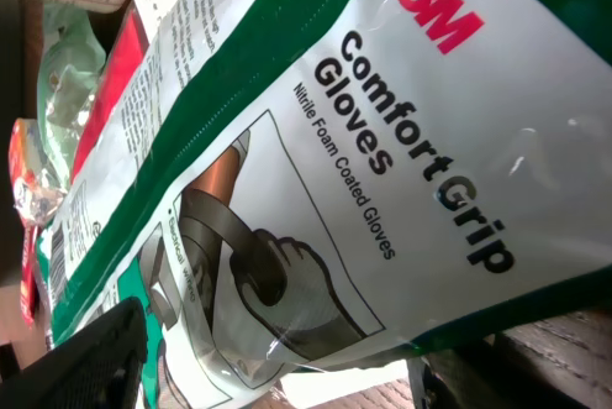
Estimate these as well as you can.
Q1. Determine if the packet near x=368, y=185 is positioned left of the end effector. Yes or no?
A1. No.

